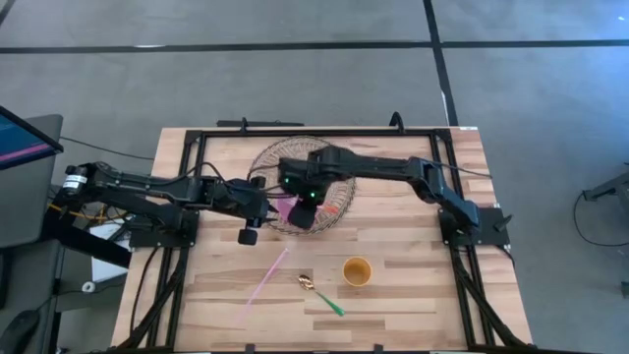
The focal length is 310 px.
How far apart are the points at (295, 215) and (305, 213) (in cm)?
2.6
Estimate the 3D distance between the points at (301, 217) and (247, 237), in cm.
14.3
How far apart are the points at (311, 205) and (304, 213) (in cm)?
4.9
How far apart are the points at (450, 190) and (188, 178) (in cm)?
65.3
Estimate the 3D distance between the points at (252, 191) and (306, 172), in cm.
14.3
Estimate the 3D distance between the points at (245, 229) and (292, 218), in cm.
12.2
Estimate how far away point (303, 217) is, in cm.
77.4
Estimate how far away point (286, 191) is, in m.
0.779
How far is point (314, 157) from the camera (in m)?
0.715
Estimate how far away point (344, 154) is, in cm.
67.7
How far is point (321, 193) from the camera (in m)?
0.768
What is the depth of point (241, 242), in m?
0.773
